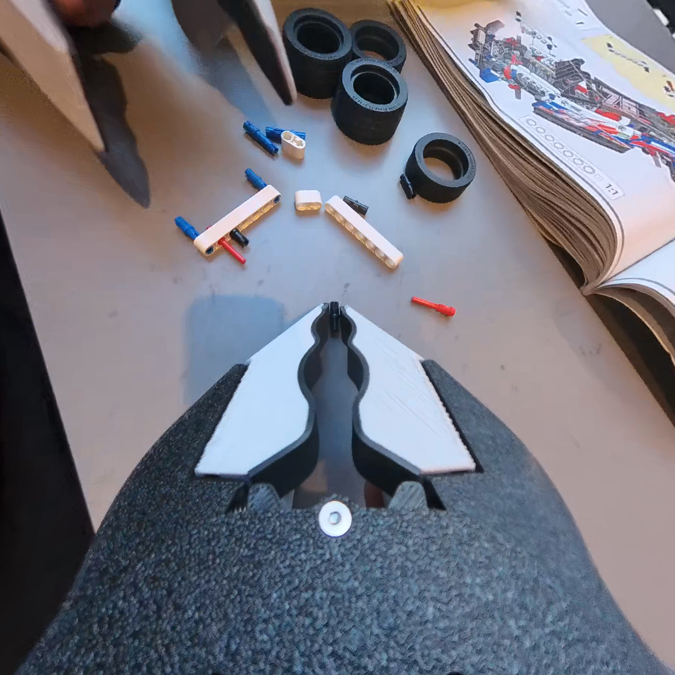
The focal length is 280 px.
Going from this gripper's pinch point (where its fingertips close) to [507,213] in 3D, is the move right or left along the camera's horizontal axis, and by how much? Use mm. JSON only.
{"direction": "right", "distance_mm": 117}

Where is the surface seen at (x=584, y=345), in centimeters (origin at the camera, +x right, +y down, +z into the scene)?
(15.8, 0.5, 18.1)

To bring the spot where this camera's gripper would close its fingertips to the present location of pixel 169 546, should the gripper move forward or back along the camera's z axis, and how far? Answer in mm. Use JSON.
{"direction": "back", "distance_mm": 105}

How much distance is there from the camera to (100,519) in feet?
0.381

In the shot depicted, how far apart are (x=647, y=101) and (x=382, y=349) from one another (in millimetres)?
306

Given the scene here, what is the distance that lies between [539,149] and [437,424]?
19.8 centimetres

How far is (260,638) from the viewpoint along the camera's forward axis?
1.53 inches

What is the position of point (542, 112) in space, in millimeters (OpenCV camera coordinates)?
(140, -153, 193)

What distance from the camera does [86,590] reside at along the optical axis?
0.151 ft

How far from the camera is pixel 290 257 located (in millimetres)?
159

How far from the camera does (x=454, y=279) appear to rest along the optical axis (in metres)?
0.175

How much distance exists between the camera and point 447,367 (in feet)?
0.528

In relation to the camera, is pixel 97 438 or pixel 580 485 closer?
pixel 97 438

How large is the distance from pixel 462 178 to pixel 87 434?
239 millimetres

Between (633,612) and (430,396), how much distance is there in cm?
18.8

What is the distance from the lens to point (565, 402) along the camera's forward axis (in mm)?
169

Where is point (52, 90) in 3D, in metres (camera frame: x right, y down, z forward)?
(-0.093, -0.080, 0.092)

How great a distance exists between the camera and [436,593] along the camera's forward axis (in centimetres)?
4.3

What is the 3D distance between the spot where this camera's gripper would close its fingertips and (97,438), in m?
0.122

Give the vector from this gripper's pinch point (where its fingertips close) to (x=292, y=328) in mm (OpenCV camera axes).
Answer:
(-18, 10, -37)

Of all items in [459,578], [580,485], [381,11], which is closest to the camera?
[459,578]

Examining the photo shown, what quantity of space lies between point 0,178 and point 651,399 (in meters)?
0.388

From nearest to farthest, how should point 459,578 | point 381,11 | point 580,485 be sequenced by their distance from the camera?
point 459,578
point 580,485
point 381,11

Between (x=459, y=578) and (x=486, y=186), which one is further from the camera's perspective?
(x=486, y=186)

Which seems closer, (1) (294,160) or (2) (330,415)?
(2) (330,415)

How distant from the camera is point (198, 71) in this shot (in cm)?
17.6

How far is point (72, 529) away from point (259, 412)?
17.0 cm
